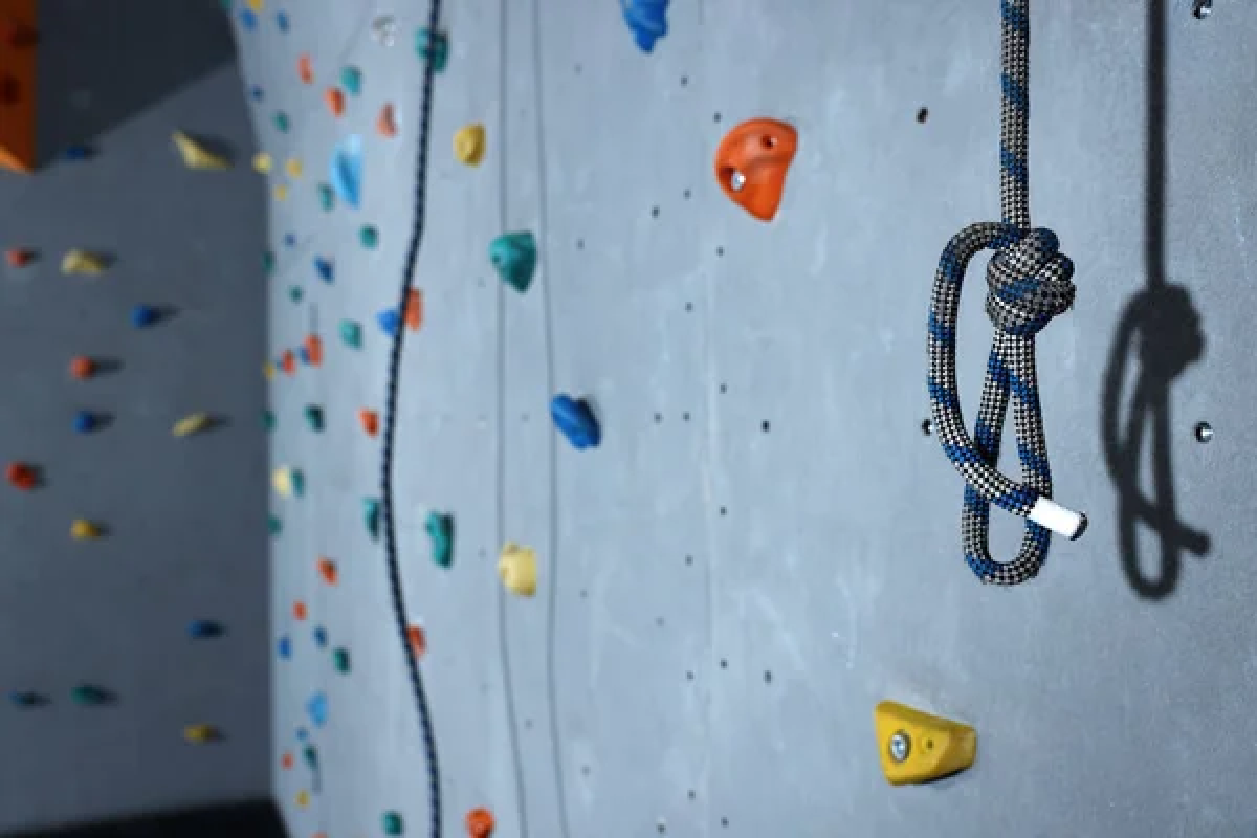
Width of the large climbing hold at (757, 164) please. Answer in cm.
7 centimetres
